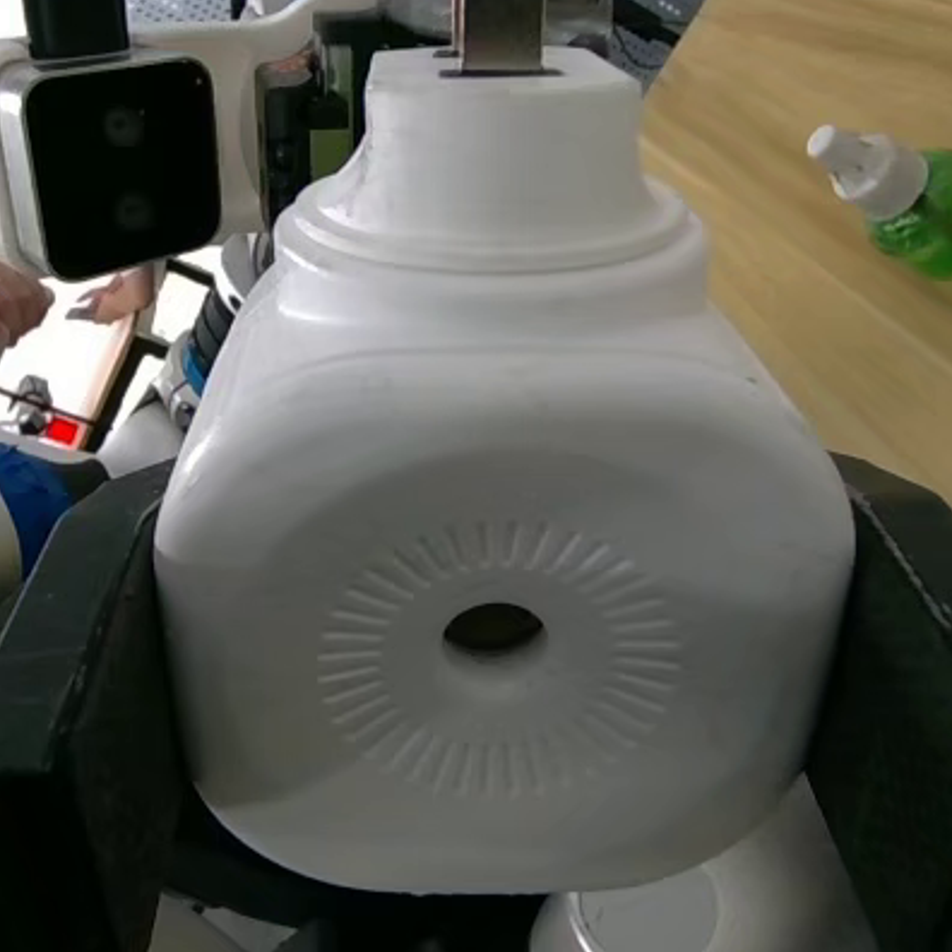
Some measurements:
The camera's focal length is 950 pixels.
Give me a length estimate for the white cap at [878, 174].
1. 4.9cm 2. 2.2cm
-> 1
